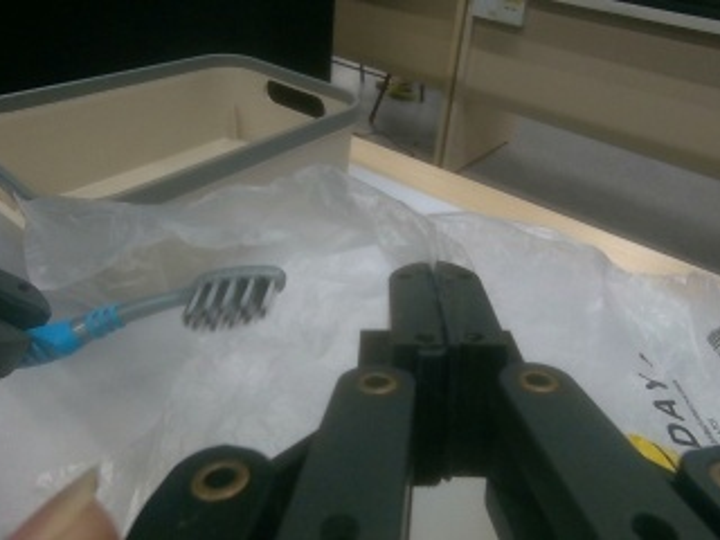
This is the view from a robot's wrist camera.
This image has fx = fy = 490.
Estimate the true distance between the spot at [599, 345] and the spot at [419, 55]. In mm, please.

1641 mm or so.

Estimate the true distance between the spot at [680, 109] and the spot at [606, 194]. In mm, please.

677 mm or so.

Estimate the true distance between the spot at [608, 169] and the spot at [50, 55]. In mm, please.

2070 mm or so.

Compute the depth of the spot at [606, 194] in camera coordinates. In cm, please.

Roughly 196.2 cm from the viewpoint.

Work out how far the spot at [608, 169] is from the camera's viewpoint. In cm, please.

213.2 cm or so.

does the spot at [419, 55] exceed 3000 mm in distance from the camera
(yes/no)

No.

